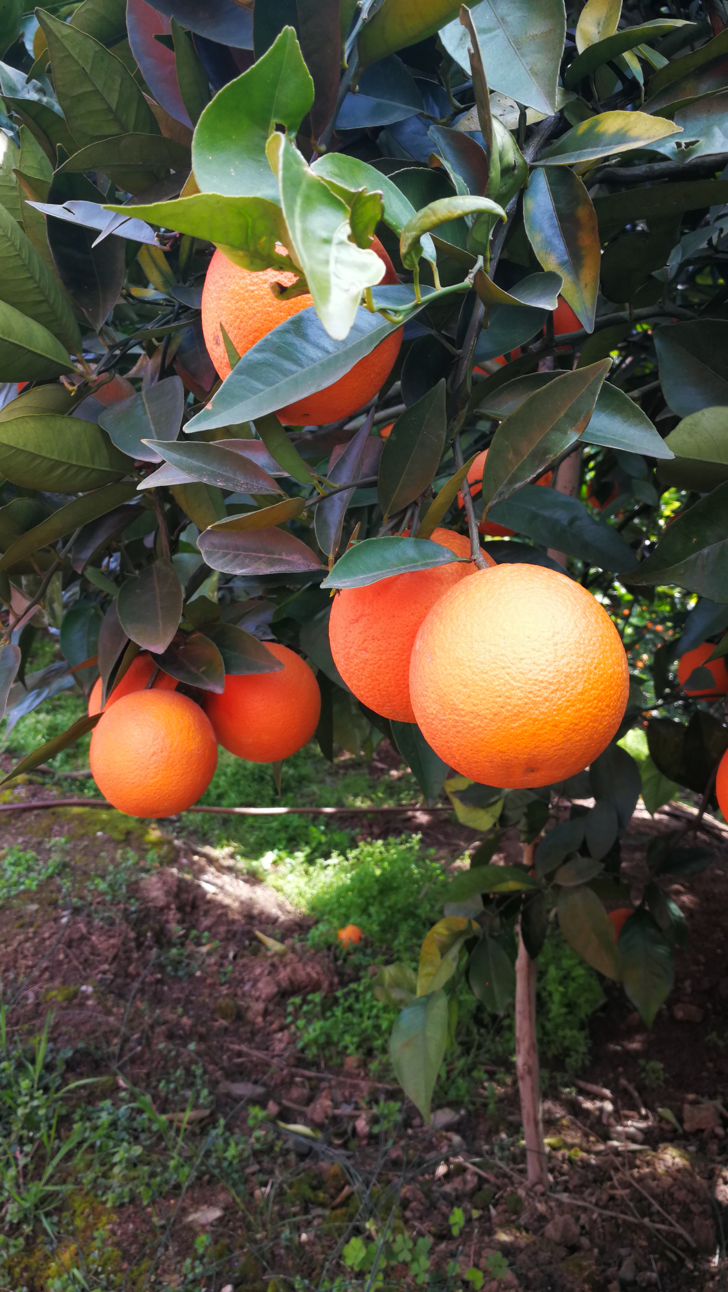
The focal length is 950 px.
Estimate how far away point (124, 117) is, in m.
0.516
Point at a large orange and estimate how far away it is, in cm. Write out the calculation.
Location: (518, 676)
Endpoints: (512, 565), (523, 787)
Size in the image = √((523 - 512)² + (787 - 565)²) = 222 px
Physical size ≈ 9.4 cm
Depth = focal length · physical size / size in the image = 950 · 9.4 / 222 = 40.2 cm
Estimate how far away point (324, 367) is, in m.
0.363
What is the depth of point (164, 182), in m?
0.521
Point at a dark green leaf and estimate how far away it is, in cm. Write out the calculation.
Location: (288, 367)
Endpoints: (185, 429), (381, 318)
Size in the image = √((381 - 185)² + (429 - 318)²) = 225 px
Physical size ≈ 8.6 cm
Depth = focal length · physical size / size in the image = 950 · 8.6 / 225 = 36.3 cm
